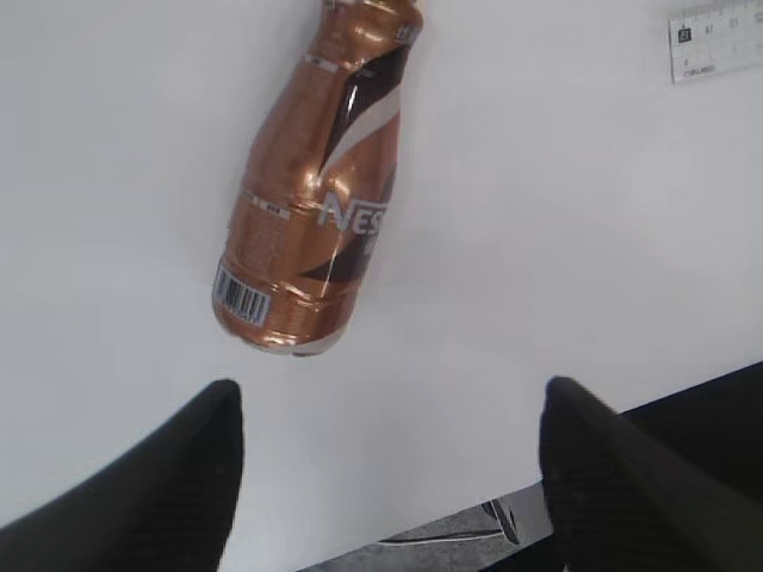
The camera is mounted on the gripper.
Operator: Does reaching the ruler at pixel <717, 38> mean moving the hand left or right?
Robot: right
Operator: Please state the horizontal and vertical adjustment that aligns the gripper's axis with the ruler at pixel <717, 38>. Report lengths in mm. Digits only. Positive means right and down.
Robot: [137, -73]
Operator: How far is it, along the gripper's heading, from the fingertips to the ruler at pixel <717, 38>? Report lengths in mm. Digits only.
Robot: 167
